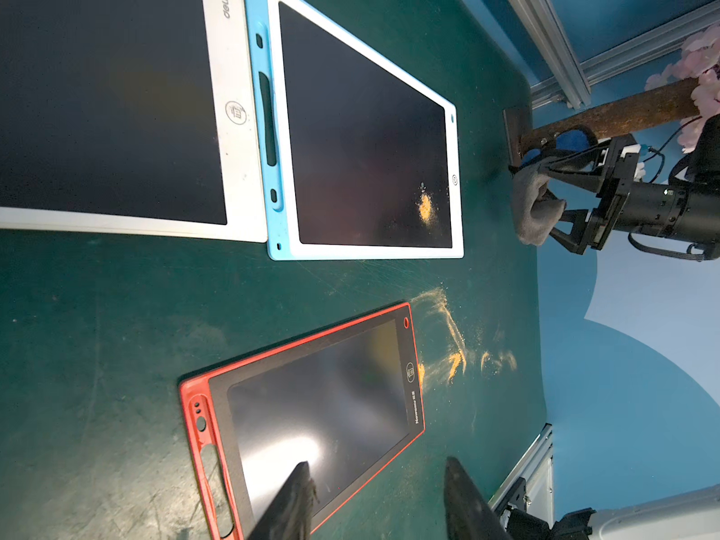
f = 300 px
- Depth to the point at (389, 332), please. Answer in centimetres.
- 29.9 cm.
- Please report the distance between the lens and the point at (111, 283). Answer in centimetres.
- 16.2 cm.
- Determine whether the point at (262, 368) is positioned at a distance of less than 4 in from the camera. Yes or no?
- No.
